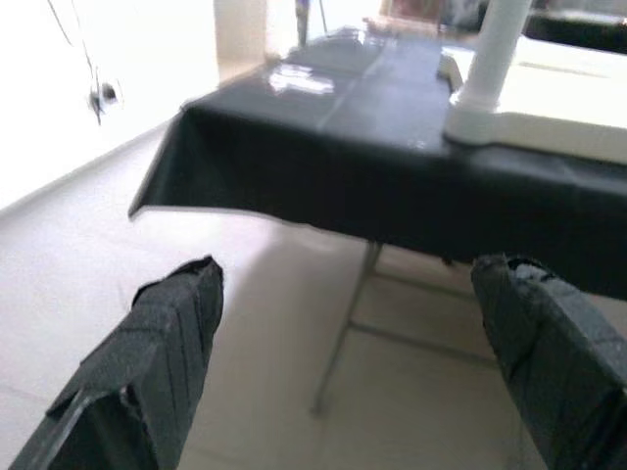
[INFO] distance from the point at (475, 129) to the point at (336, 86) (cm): 20.0
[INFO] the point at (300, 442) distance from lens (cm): 82.0
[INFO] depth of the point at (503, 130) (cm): 37.5
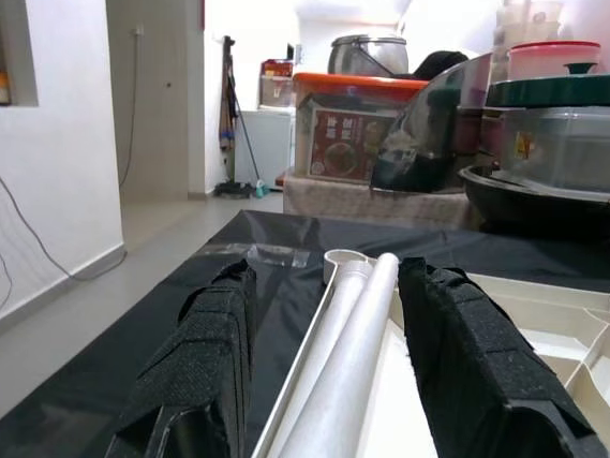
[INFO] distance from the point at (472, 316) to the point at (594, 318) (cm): 44.1
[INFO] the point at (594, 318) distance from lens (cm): 42.9
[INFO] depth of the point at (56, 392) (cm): 30.9
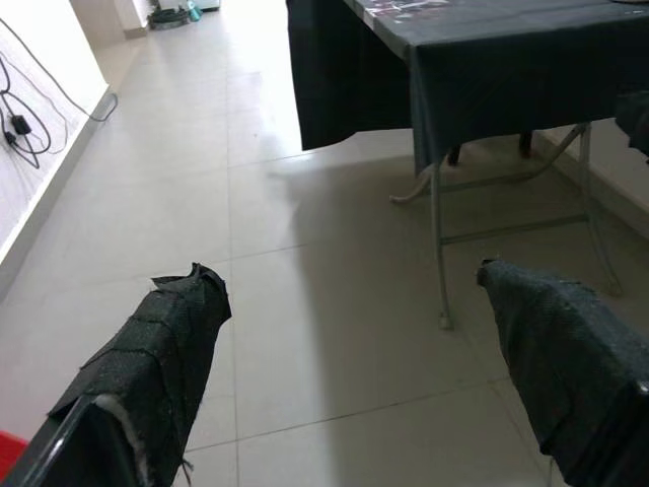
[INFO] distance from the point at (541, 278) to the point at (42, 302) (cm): 139.2
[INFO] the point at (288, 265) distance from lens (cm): 121.2
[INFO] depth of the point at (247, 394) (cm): 92.2
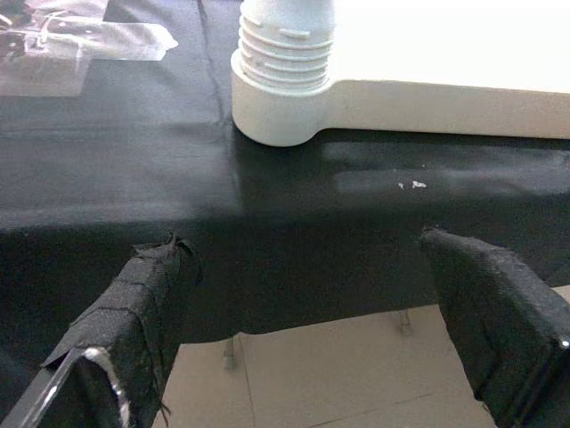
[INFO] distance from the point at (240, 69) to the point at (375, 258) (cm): 13.7
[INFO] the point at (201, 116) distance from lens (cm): 24.0
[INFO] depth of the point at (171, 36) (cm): 29.9
